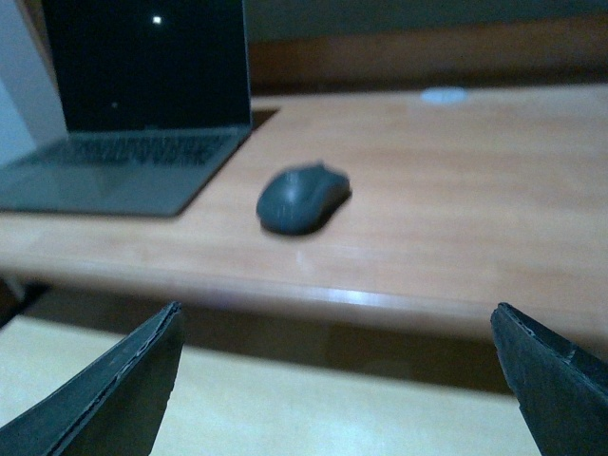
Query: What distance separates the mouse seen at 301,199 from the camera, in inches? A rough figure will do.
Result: Approx. 12 in.
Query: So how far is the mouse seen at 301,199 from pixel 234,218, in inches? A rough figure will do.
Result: Approx. 3 in.
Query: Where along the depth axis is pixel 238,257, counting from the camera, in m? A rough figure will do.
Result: Approx. 0.29 m.
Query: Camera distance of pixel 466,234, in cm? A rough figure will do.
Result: Approx. 29 cm.
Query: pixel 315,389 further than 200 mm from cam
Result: Yes.
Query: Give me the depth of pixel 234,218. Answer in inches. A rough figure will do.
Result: Approx. 13 in.
